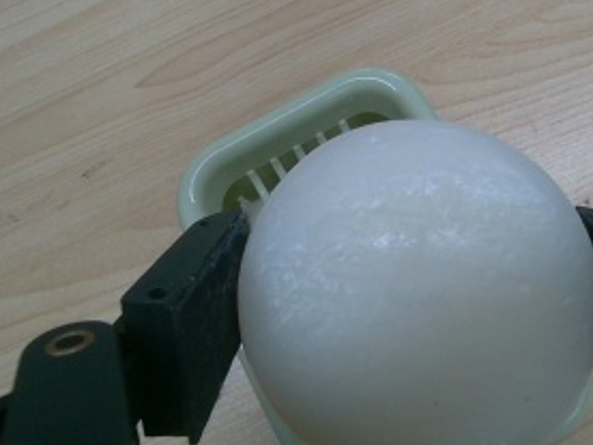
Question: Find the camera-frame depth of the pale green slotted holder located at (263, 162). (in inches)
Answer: That's 6.1 inches.

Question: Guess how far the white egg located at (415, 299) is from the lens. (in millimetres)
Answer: Roughly 67 millimetres.

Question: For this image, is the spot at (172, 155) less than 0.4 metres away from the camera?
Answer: yes

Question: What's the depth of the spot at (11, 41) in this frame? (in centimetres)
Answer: That's 21.6 centimetres.

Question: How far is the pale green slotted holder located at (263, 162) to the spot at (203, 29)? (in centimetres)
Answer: Somewhere around 8.0 centimetres.

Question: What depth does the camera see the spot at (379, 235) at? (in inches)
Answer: 2.8 inches or so.

